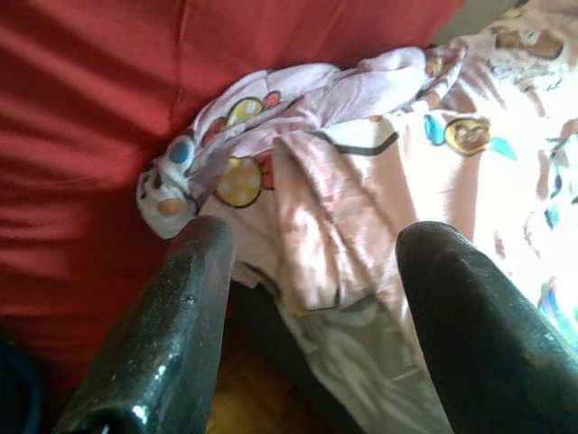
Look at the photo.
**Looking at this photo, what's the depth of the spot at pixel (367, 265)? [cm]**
40.9 cm

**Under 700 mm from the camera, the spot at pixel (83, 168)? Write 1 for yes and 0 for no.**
1

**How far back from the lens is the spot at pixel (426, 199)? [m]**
0.442 m

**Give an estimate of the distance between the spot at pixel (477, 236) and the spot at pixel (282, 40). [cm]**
36.0 cm

